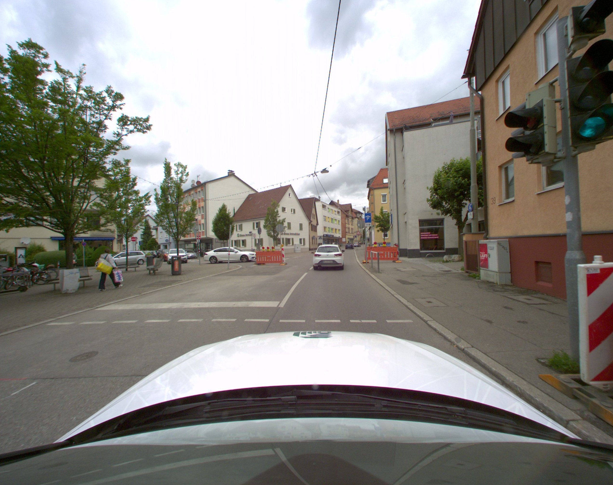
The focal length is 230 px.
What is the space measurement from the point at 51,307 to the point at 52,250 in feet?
95.7

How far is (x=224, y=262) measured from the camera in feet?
74.1

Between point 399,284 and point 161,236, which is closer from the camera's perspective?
point 399,284

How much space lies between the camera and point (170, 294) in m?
7.62

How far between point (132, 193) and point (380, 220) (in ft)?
100

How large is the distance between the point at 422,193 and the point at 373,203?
78.5ft

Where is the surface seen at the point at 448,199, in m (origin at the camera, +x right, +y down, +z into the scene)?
(8.81, -2.65, 14.37)

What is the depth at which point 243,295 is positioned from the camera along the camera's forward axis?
6.88 m

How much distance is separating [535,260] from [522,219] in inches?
45.6

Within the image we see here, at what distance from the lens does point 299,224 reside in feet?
129

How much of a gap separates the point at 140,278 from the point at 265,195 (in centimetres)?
2948

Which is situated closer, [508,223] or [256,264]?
[508,223]

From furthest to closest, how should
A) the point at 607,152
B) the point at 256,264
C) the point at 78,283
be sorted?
the point at 256,264
the point at 78,283
the point at 607,152

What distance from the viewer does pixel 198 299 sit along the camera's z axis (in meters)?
6.64

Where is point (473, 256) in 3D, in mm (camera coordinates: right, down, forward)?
(7032, 565, 9774)

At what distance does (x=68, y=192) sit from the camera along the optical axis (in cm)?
765

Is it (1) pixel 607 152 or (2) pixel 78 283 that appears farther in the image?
(2) pixel 78 283

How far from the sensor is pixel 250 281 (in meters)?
9.61

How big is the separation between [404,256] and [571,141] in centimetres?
1907

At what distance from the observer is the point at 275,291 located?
7.44 meters

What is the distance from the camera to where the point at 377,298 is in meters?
6.33

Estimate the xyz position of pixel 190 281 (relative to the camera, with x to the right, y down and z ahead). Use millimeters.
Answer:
(-5092, 1675, 10289)

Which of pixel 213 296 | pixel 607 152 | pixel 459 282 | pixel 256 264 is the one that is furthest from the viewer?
pixel 256 264
